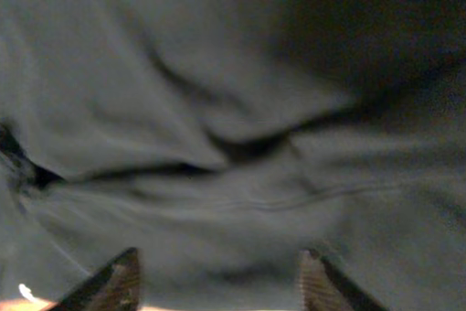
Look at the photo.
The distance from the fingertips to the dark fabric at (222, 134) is 9.7 cm.
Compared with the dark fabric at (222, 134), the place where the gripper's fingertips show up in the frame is lower.
